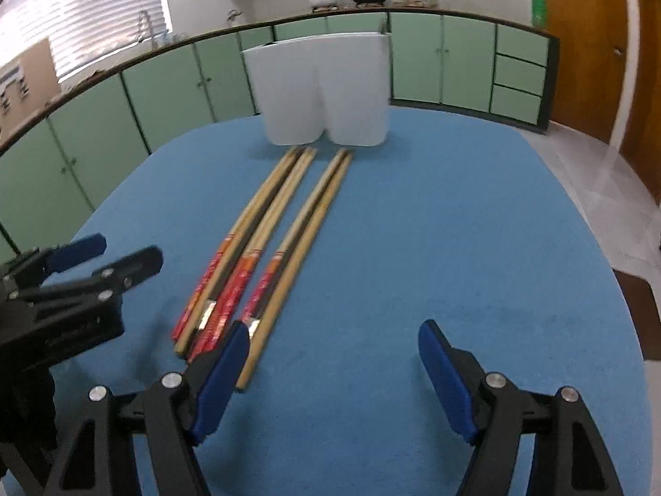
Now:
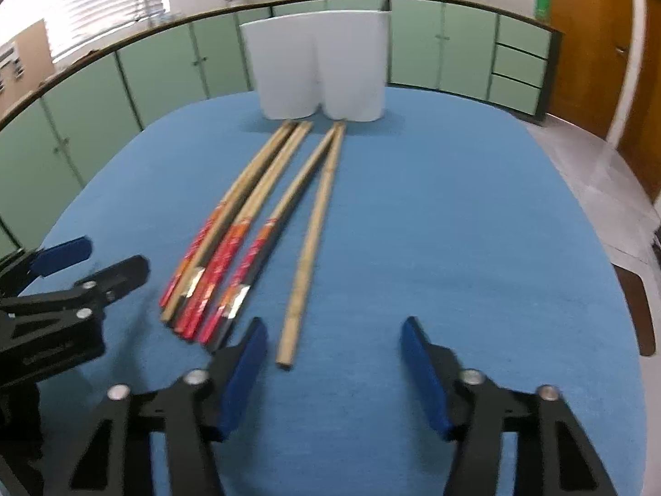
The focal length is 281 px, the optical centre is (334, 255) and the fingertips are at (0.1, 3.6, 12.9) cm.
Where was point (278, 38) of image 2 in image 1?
[281, 64]
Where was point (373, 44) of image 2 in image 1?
[374, 67]
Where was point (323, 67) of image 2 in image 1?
[326, 92]
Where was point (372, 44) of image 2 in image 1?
[374, 66]
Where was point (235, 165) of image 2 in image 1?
[242, 196]
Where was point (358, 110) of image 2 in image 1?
[362, 134]
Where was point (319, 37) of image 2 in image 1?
[321, 62]
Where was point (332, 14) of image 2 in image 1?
[333, 38]
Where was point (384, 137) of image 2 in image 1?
[390, 161]
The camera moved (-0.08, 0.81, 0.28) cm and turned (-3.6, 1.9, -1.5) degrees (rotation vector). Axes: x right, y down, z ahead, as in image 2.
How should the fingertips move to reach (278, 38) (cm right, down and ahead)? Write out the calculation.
Same point in image 1: (281, 64)
Lens distortion: too large to triangulate
Depth ≈ 21.2 cm
Right of the camera ≈ -5.5 cm
Down from the camera ≈ -21.3 cm
Offset = (right, down, depth) - fingertips = (-5.5, -21.3, 21.2) - (0.1, 3.6, 12.9) = (-5.6, -24.9, 8.3) cm
Would closing now pinch that exact spot? no
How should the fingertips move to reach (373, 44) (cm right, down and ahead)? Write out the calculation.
Same point in image 1: (374, 67)
Lens distortion: too large to triangulate
Depth ≈ 20.7 cm
Right of the camera ≈ 3.6 cm
Down from the camera ≈ -19.6 cm
Offset = (right, down, depth) - fingertips = (3.6, -19.6, 20.7) - (0.1, 3.6, 12.9) = (3.5, -23.2, 7.8) cm
Would closing now pinch that exact spot? no
